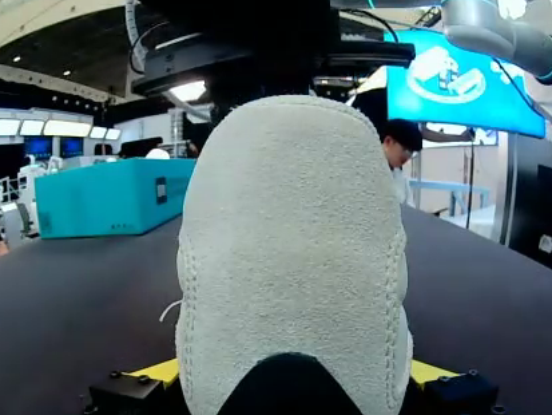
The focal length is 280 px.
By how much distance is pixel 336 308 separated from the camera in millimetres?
64

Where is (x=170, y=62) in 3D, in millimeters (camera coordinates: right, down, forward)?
(-47, -66, 109)

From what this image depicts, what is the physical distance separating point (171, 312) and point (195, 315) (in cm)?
16.0

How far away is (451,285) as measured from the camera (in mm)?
240

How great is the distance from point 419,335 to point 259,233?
161mm

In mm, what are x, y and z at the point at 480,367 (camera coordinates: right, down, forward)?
(125, 92, 118)

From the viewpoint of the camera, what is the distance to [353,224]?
69mm

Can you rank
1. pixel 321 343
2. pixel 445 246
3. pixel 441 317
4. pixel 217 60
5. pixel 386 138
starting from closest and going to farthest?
pixel 321 343 → pixel 217 60 → pixel 441 317 → pixel 445 246 → pixel 386 138

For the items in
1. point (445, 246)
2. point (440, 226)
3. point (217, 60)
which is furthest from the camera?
point (440, 226)

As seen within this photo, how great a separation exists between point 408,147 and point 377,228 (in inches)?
60.36

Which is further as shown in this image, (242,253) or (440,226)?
(440,226)

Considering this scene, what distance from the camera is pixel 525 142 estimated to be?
49.57 inches

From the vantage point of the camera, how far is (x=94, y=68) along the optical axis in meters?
4.71

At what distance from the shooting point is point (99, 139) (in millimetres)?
5377

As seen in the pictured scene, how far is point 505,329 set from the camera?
14.9 cm

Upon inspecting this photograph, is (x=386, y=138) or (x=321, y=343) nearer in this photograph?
(x=321, y=343)

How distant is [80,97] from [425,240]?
23.311 ft

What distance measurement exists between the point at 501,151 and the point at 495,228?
1.768 ft

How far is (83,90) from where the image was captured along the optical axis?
16.323ft

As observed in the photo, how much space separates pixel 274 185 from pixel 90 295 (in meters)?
0.26

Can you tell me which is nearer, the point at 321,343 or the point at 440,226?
the point at 321,343

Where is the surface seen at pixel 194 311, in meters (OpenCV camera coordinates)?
(-0.022, 0.027, 0.069)

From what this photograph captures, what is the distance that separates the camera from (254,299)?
6.6cm
